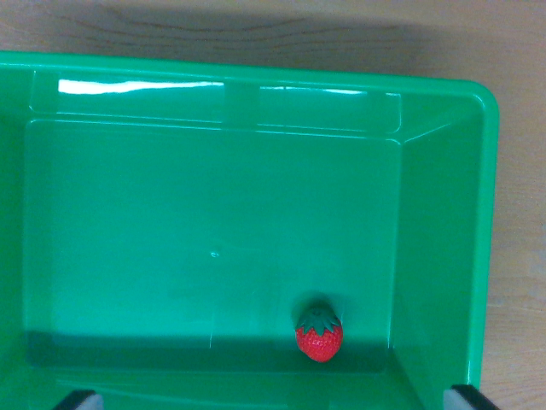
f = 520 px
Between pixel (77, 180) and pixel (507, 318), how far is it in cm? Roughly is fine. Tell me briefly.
The distance from pixel (507, 318) to pixel (77, 180) is 25 cm.
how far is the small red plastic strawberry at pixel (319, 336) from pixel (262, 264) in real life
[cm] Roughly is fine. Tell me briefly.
The distance from pixel (262, 264) to the small red plastic strawberry at pixel (319, 336) is 5 cm.
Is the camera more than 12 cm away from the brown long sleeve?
I don't see any brown long sleeve in this image.
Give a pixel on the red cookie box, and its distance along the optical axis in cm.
I can't see the red cookie box here.
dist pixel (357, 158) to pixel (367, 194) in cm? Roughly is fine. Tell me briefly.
The real-world distance between pixel (357, 158) and pixel (367, 194) is approximately 2 cm.
